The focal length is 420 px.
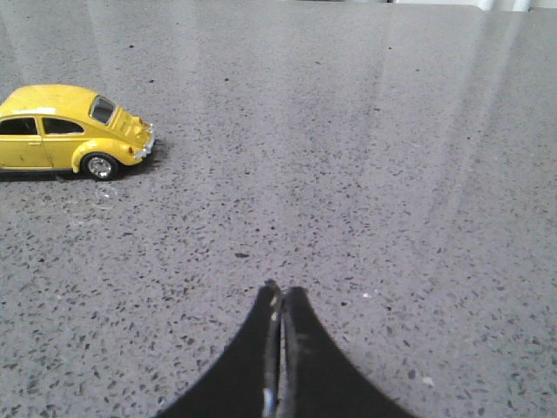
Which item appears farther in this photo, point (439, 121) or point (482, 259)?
point (439, 121)

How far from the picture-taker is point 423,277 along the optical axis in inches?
7.29

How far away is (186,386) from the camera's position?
142 mm

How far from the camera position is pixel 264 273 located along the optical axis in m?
0.184

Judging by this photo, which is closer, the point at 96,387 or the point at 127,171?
the point at 96,387

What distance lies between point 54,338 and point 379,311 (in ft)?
0.401

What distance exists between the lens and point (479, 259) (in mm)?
196

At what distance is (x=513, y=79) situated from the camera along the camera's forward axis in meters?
0.379

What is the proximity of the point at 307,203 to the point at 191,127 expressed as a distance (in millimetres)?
111

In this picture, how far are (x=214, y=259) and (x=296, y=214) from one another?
0.050m

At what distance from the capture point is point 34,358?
149 mm

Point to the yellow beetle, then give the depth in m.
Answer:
[70,129], 0.223 m

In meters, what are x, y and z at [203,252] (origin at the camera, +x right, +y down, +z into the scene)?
(-0.036, 0.024, 0.193)

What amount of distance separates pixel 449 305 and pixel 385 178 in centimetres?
9.1

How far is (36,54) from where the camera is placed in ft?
1.288

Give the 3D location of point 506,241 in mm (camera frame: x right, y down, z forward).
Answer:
(108, 20, 206)

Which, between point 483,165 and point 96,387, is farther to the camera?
point 483,165

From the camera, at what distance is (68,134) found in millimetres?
224
